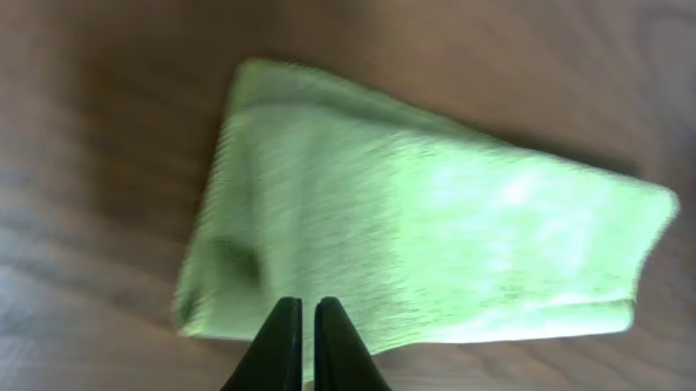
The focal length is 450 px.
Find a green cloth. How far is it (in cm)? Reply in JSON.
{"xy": [474, 240], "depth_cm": 23.4}
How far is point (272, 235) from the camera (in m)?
0.176
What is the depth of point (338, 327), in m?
0.077
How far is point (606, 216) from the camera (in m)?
0.284
